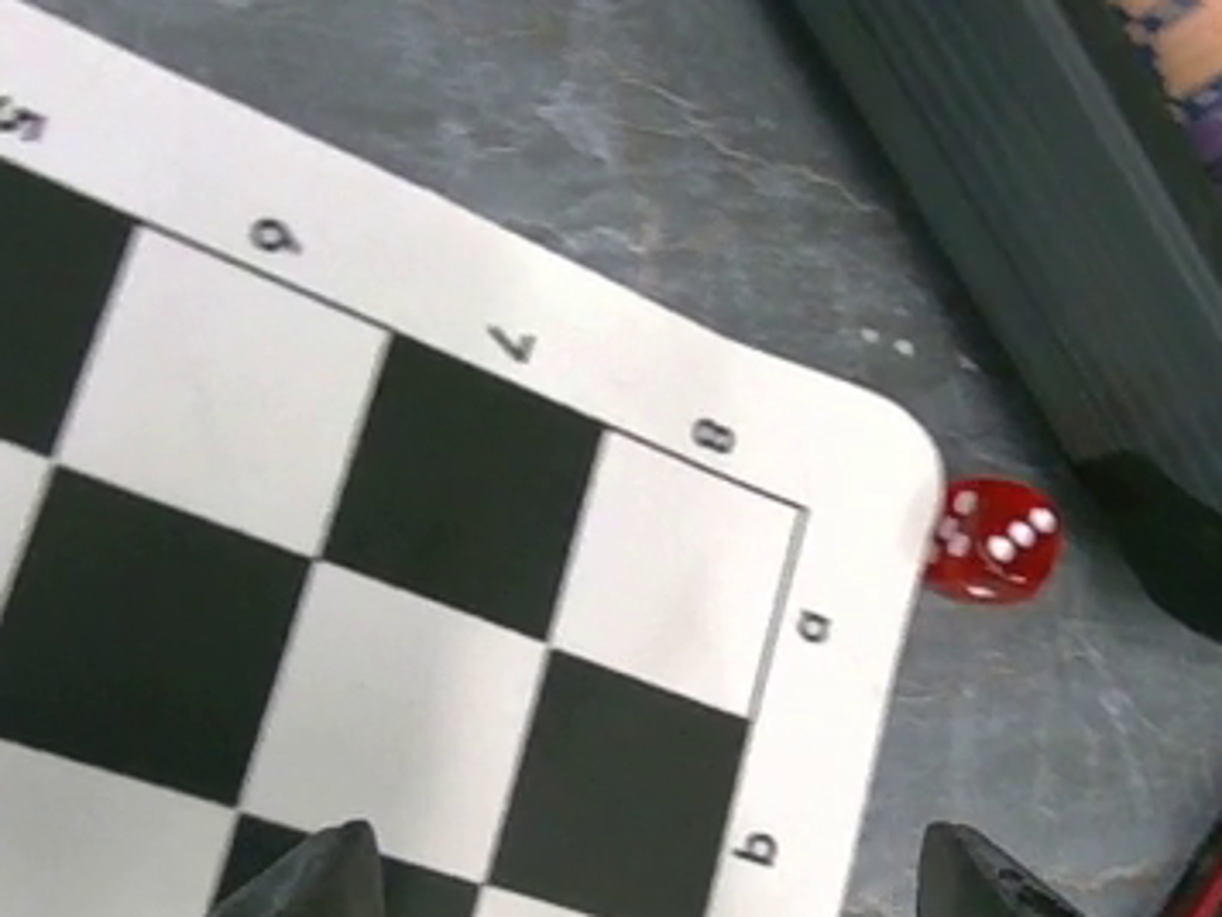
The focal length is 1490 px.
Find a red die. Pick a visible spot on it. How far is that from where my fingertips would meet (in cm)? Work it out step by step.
Where the fingertips would meet: pixel (648, 864), depth ~ 14.9 cm
Red die: pixel (993, 544), depth ~ 24.6 cm
Forward = object depth - fingertip depth = 24.6 - 14.9 = 9.7 cm
Right of the fingertips ~ 5.6 cm
Down from the fingertips ~ -4.1 cm
Distance = sqrt(forward**2 + right**2 + down**2) = sqrt(9.7**2 + 5.6**2 + (-4.1)**2) = 11.9 cm
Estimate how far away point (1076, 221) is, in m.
0.228
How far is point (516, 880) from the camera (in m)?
0.219
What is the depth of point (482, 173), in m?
0.229
